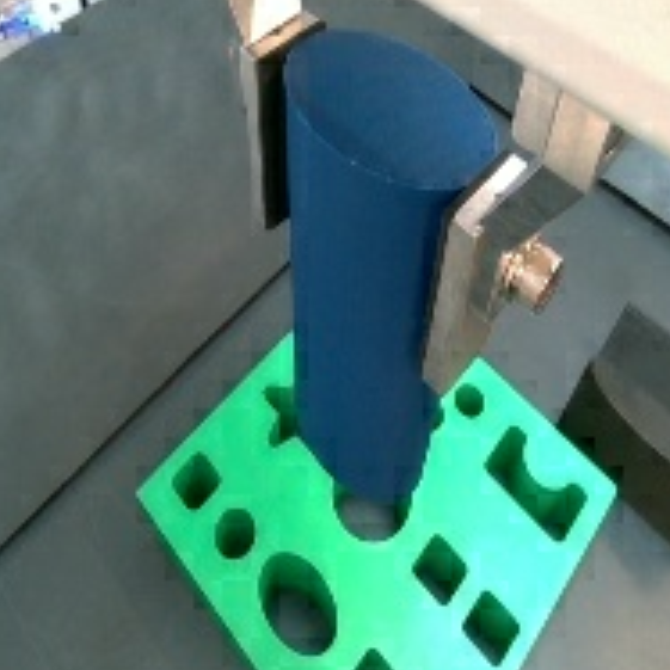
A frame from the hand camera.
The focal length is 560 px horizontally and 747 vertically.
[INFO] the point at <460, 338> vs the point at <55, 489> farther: the point at <55, 489>
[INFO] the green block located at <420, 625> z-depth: 32.8 cm
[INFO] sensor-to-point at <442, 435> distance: 39.0 cm
